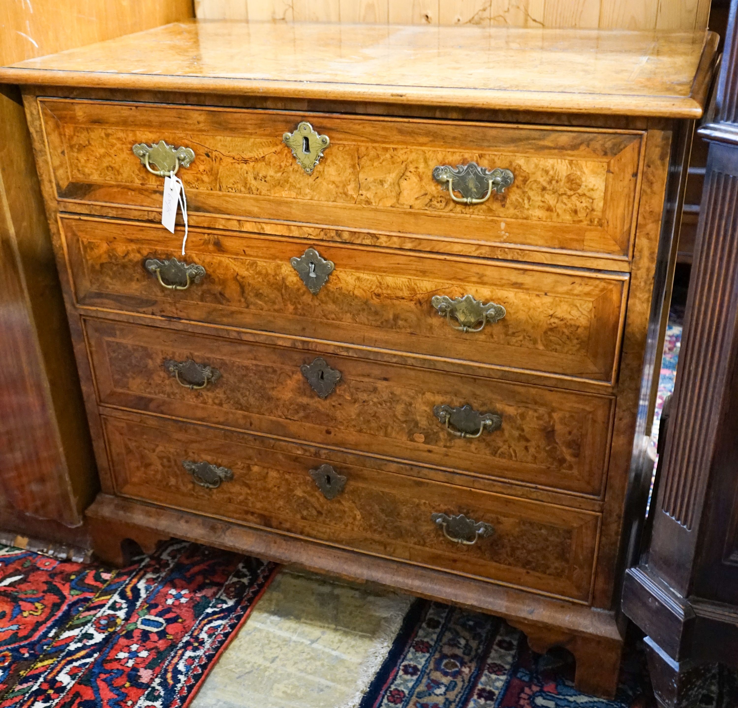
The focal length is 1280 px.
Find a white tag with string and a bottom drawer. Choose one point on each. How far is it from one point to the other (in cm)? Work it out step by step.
White tag with string: at (172, 204), depth ~ 186.1 cm
Bottom drawer: at (354, 506), depth ~ 200.4 cm
Offset in the image plane ~ 52.8 cm
Depth offset = 200.4 - 186.1 = 14.3 cm
Straight-line distance = sqrt(offset in the image plane**2 + depth offset**2) = sqrt(52.8**2 + 14.3**2) = 54.7 cm
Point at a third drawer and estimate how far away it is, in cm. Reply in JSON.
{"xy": [358, 404], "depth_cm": 192.4}
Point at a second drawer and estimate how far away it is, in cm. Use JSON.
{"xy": [358, 297], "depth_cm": 184.0}
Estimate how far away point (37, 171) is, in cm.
196.3
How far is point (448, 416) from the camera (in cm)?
186.9
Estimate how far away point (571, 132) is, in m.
1.643
